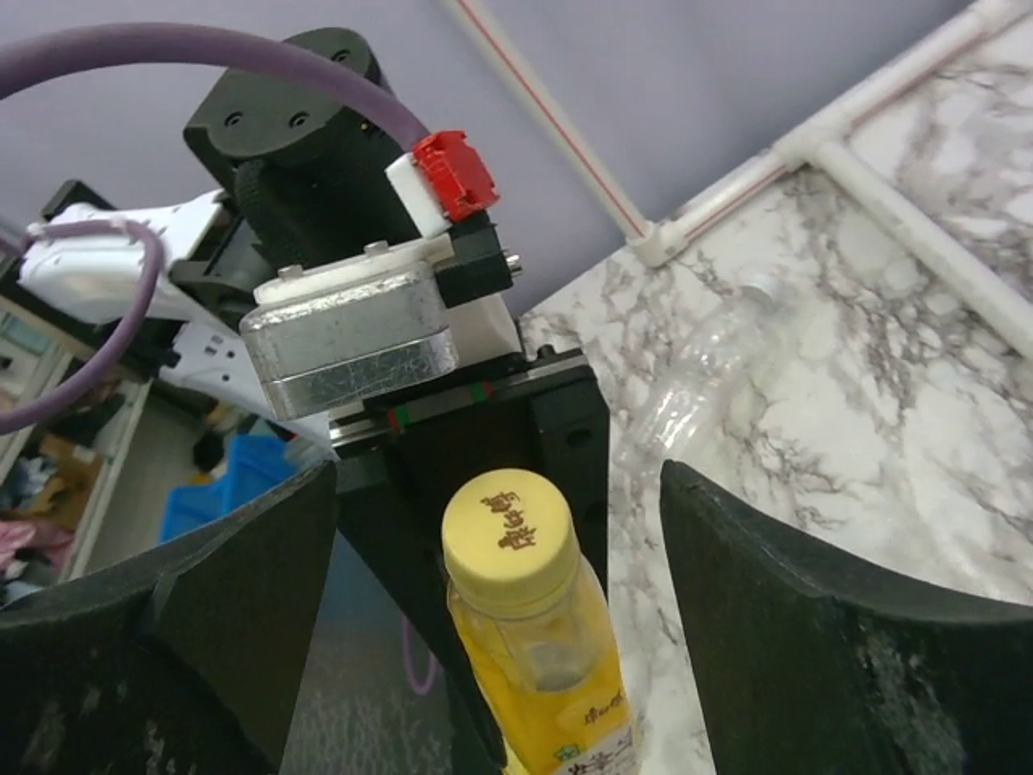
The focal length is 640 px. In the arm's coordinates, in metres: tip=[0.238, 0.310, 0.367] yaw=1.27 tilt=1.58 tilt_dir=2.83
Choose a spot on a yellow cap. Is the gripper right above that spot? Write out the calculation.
Yellow cap: at (507, 525)
Spot straight below the gripper: (496, 475)
Error right in the picture ~ 0.003 m
Error up in the picture ~ -0.015 m
Picture right, in the arm's axes = (cos(yaw), sin(yaw)) = (cos(1.27), sin(1.27)) = (0.296, 0.955)
Picture up, in the arm's axes = (-sin(yaw), cos(yaw)) = (-0.955, 0.296)
Move = error right * picture right + error up * picture up = 0.003 * (0.296, 0.955) + (-0.015) * (-0.955, 0.296) = (0.015, -0.002) m
Goal = tip + move = (0.238, 0.310) + (0.015, -0.002) = (0.253, 0.308) m
Distance to move = sqrt(0.015**2 + (-0.002)**2) = 0.015 m
Lined up (within 0.02 m)? 0.015 < 0.02, so yes
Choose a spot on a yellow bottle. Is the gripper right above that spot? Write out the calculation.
Yellow bottle: at (525, 596)
Spot straight below the gripper: (496, 475)
Error right in the picture ~ 0.002 m
Error up in the picture ~ -0.028 m
Picture right, in the arm's axes = (cos(yaw), sin(yaw)) = (cos(1.27), sin(1.27)) = (0.296, 0.955)
Picture up, in the arm's axes = (-sin(yaw), cos(yaw)) = (-0.955, 0.296)
Move = error right * picture right + error up * picture up = 0.002 * (0.296, 0.955) + (-0.028) * (-0.955, 0.296) = (0.027, -0.006) m
Goal = tip + move = (0.238, 0.310) + (0.027, -0.006) = (0.265, 0.304) m
Distance to move = sqrt(0.027**2 + (-0.006)**2) = 0.028 m
Lined up (within 0.02 m)? 0.028 >= 0.02, so no
